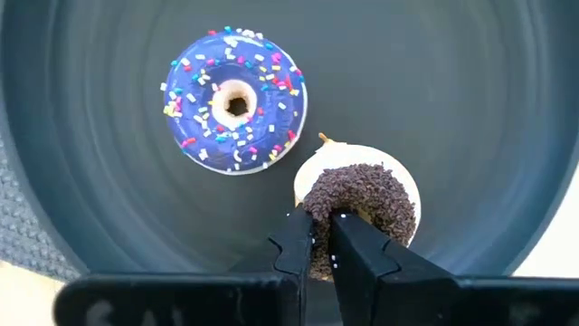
Down or up in the picture: which way must the tiny blue-iced donut at pixel (233, 86) go to end up at the tiny brown donut at pixel (358, 186)?
Down.
Which direction, right or left, would a robot push the tiny blue-iced donut at pixel (233, 86) to get it to the tiny brown donut at pixel (358, 186)?
Right.
Based on the photo, is the tiny blue-iced donut at pixel (233, 86) narrow enough to grip with fingers that open to 3 inches? True or false?
True.
